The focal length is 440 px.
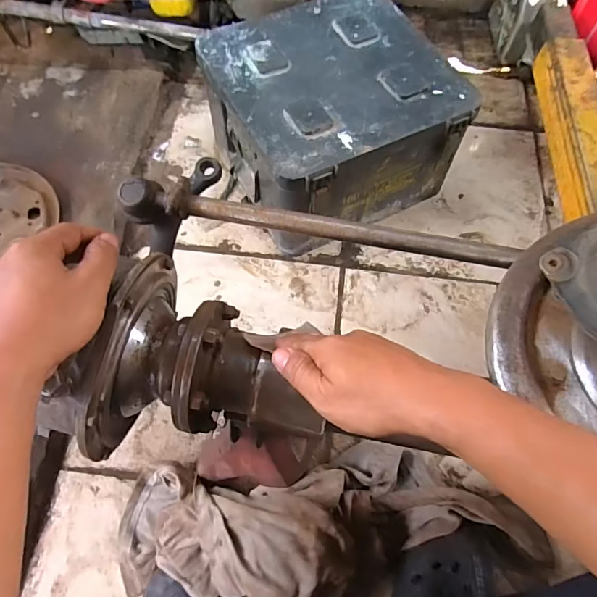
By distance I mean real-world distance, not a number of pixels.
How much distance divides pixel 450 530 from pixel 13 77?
1.20 metres

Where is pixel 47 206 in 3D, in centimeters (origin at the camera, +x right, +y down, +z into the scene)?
(-47.0, -17.3, 81.8)

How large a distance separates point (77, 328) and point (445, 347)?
617 millimetres

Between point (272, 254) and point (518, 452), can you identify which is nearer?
point (518, 452)

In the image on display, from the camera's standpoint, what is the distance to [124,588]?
578 millimetres

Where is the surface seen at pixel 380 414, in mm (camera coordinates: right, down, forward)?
(52, 72, 273)

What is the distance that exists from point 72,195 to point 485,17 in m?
1.07

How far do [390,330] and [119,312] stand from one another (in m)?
0.52

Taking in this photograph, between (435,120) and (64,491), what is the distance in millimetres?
781

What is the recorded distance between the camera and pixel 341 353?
0.971ft

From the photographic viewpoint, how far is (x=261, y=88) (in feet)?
2.29

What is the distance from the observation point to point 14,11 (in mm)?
873

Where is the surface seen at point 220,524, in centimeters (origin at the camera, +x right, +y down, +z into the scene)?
(-10.1, 29.3, 56.5)

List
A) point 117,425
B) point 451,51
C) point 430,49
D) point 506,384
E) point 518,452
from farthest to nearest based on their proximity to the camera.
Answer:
point 451,51 → point 430,49 → point 117,425 → point 506,384 → point 518,452

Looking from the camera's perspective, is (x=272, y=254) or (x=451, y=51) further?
(x=451, y=51)

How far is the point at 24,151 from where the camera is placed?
2.914ft

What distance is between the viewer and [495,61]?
1.05 metres

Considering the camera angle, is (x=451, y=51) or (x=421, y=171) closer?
(x=421, y=171)

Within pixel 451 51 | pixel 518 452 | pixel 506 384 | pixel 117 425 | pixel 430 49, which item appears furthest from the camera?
pixel 451 51

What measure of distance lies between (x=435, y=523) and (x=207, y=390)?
394 millimetres

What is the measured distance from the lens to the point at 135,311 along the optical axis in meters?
0.37

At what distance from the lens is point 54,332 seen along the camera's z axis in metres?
0.28

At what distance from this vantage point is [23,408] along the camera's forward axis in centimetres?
25.7
